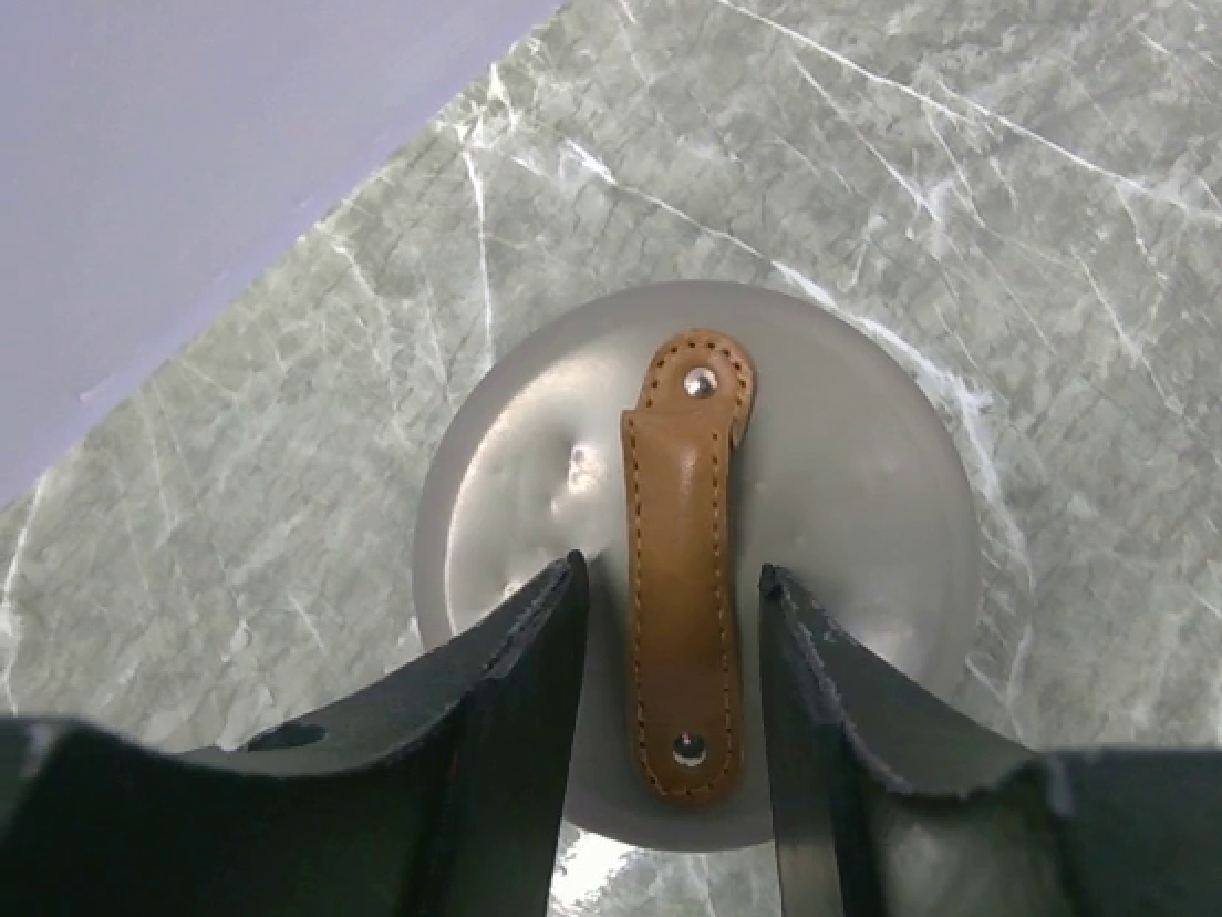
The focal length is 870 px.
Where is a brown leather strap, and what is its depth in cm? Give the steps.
Pixel: (685, 588)
Endpoints: (674, 802), (690, 331)
Apparent span = sqrt((690 - 674)^2 + (802 - 331)^2) = 471 px
Physical span: about 8.2 cm
Depth = focal length * physical span / apparent span = 870 * 8.2 / 471 = 15.1 cm
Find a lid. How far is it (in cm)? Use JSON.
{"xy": [886, 499], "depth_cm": 15.7}
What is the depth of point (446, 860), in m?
0.072
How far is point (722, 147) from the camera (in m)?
0.372
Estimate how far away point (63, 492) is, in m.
0.366
